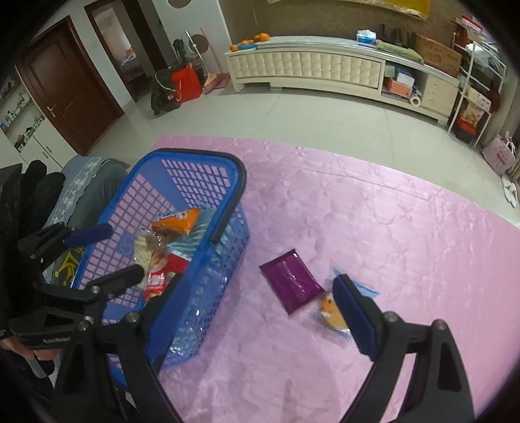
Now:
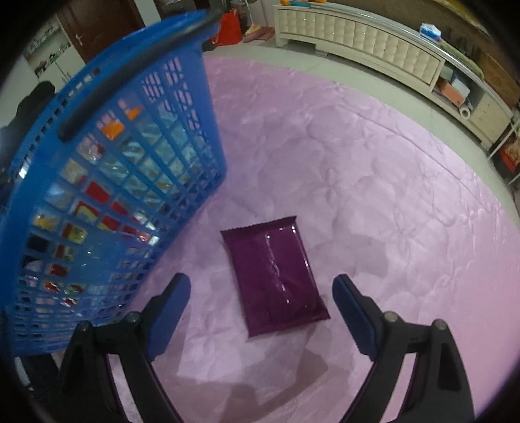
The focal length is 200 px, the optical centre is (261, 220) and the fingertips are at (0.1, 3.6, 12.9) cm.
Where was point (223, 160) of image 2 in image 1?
[248, 228]
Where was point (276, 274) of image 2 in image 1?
[294, 279]
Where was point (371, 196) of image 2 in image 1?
[334, 225]
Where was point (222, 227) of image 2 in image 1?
[259, 264]
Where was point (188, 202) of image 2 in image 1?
[237, 255]
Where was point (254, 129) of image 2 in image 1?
[256, 202]
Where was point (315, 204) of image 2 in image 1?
[303, 239]
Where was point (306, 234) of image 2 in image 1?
[302, 256]
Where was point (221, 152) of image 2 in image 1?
[247, 223]
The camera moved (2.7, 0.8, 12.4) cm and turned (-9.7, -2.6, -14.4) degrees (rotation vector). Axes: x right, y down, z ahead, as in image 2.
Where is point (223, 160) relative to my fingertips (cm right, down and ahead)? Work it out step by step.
Match in image 1: (248, 228)
Lens distortion: small
Corrected for the turn = (248, 228) rotated by (9.7, 2.6, 14.4) degrees = (260, 192)
Parallax in x = 260 - 223 = 37 px
Pixels from centre = 260 - 261 = -1 px
Depth = (focal length × move right - pixels from centre × move ahead) / parallax = (200 × 2.7 - (-1) × 12.4) / 37 = (540 - (-12.4)) / 37 = 552.4 / 37 = 14.9 cm
Right of the camera ≈ -3.0 cm
Down from the camera ≈ -4.7 cm
From the fingertips = (right, down, depth) - fingertips = (-3.0, -4.7, 14.9) - (0.1, 3.6, 12.9) = (-3.1, -8.3, 2.0) cm
Between the fingers? no
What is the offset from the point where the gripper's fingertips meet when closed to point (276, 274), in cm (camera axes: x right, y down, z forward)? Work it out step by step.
Match in image 1: (294, 279)
Lens distortion: too large to triangulate
Estimated depth ≈ 12.5 cm
Right of the camera = (x - centre x) × depth / focal length = (276 - 261) × 12.5 / 200 = 0.9 cm
Down from the camera = (y - centre y) × depth / focal length = (274 - 220) × 12.5 / 200 = 3.4 cm
From the fingertips = (right, down, depth) - fingertips = (0.9, 3.4, 12.5) - (0.1, 3.6, 12.9) = (0.8, -0.2, -0.4) cm
Between the fingers? yes
